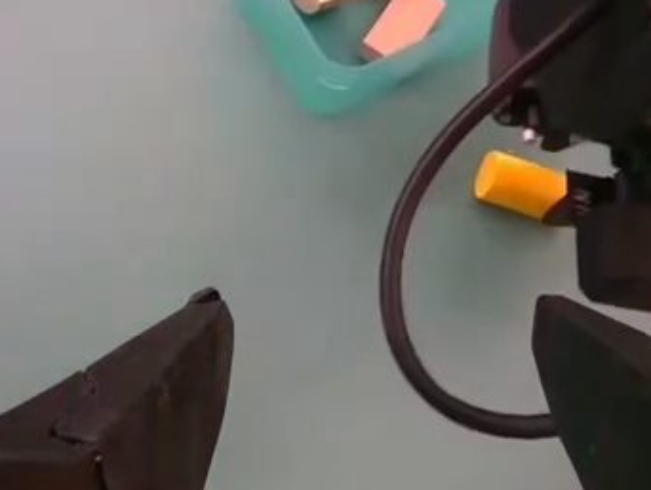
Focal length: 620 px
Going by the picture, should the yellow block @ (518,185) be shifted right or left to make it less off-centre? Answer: Left.
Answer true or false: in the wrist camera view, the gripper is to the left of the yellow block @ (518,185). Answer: True.
